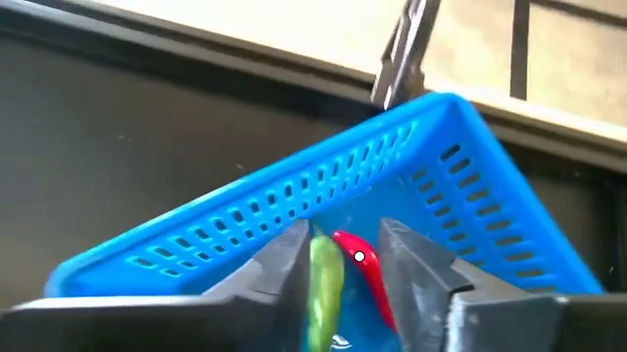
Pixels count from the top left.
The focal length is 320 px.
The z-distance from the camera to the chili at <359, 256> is 15cm.
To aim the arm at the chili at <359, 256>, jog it 1cm to the right and 3cm down.
